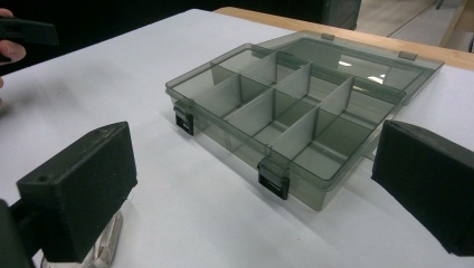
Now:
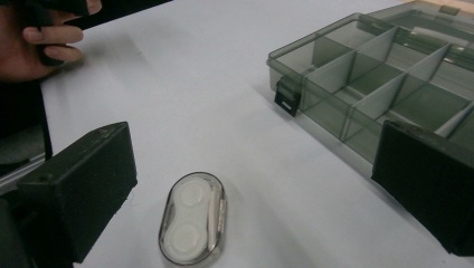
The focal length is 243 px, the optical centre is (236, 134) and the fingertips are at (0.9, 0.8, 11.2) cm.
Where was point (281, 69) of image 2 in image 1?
[176, 96]
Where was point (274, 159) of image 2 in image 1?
[171, 174]
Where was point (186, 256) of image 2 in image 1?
out of view
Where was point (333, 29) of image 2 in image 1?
[227, 58]
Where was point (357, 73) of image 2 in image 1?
[246, 92]
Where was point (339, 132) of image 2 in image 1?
[226, 144]
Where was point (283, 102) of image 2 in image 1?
[183, 124]
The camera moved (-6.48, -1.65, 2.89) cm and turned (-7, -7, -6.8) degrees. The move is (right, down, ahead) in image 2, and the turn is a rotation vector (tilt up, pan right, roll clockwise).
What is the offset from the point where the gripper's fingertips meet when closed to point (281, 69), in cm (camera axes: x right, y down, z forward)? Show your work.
Same point in image 1: (176, 96)
Lens distortion: small
Without the rotation = (176, 96) rotated by (7, 7, 6.8) degrees = (212, 61)
Parallax in x = 212 - 281 = -69 px
Pixels from centre = 212 - 236 = -24 px
Depth = (focal length * move right - pixels from centre * move ahead) / parallax = (243 * (-6.48) - (-24) * 2.89) / (-69) = (-1574.64 - (-69.36)) / (-69) = -1505.28 / (-69) = 21.8 cm
Right of the camera = (x - centre x) * depth / focal length = (281 - 236) * 21.8 / 243 = 4.0 cm
Down from the camera = (y - centre y) * depth / focal length = (69 - 134) * 21.8 / 243 = -5.8 cm
From the fingertips = (right, down, depth) - fingertips = (4.0, -5.8, 21.8) - (0.9, 0.8, 11.2) = (3.1, -6.6, 10.6) cm
Between the fingers? no
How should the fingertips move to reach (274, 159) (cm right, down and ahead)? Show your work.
Same point in image 1: (171, 174)
Lens distortion: small
Without the rotation = (171, 174) rotated by (7, 7, 6.8) degrees = (200, 137)
Parallax in x = 200 - 274 = -74 px
Pixels from centre = 200 - 236 = -36 px
Depth = (focal length * move right - pixels from centre * move ahead) / parallax = (243 * (-6.48) - (-36) * 2.89) / (-74) = (-1574.64 - (-104.04)) / (-74) = -1470.6 / (-74) = 19.9 cm
Right of the camera = (x - centre x) * depth / focal length = (274 - 236) * 19.9 / 243 = 3.1 cm
Down from the camera = (y - centre y) * depth / focal length = (159 - 134) * 19.9 / 243 = 2.0 cm
From the fingertips = (right, down, depth) - fingertips = (3.1, 2.0, 19.9) - (0.9, 0.8, 11.2) = (2.2, 1.2, 8.7) cm
Between the fingers? no
